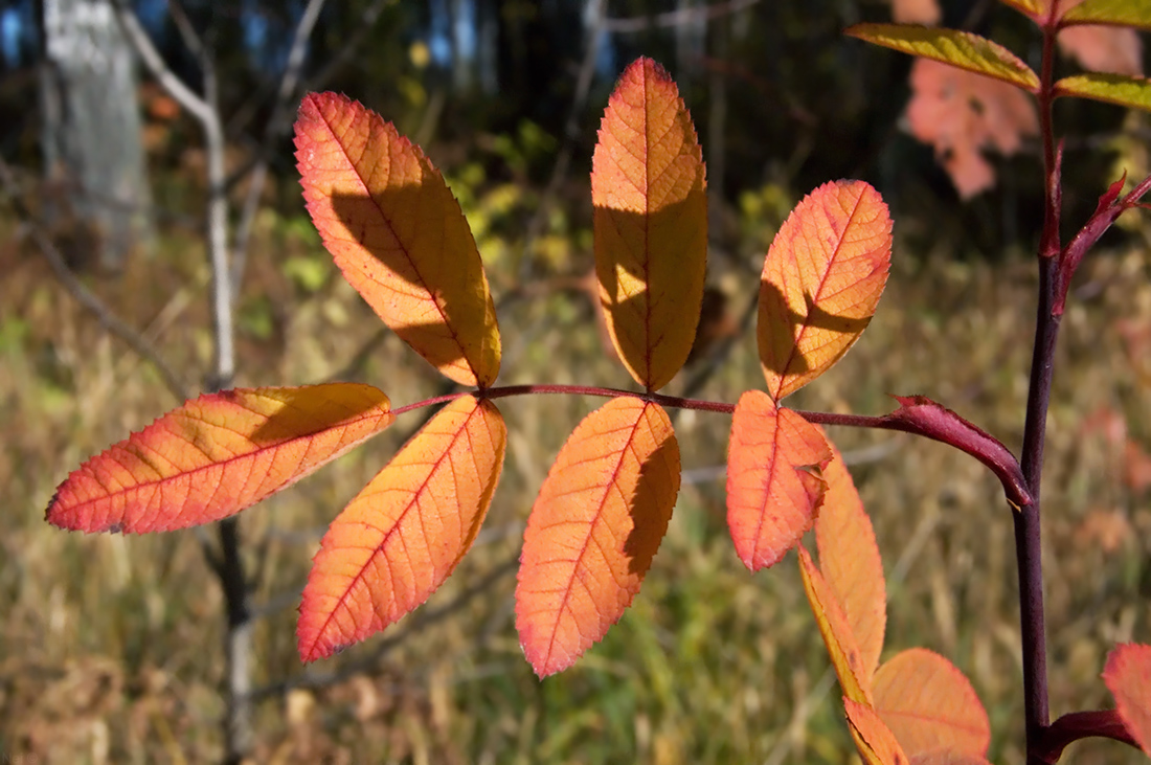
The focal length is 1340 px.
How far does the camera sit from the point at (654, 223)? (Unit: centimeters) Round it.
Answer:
The point at (654, 223) appears at a camera distance of 14 cm.
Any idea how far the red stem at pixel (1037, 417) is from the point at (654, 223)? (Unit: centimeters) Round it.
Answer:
The vector from the red stem at pixel (1037, 417) to the point at (654, 223) has a length of 4 cm.
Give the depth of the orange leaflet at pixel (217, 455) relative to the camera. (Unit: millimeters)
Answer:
Along the camera's viewing axis, the orange leaflet at pixel (217, 455) is 134 mm out.
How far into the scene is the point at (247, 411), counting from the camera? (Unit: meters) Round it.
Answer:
The point at (247, 411) is at a depth of 0.14 m.
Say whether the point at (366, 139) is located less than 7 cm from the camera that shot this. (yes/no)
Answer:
No.
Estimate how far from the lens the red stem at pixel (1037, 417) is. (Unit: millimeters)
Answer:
The camera is separated from the red stem at pixel (1037, 417) by 137 mm.
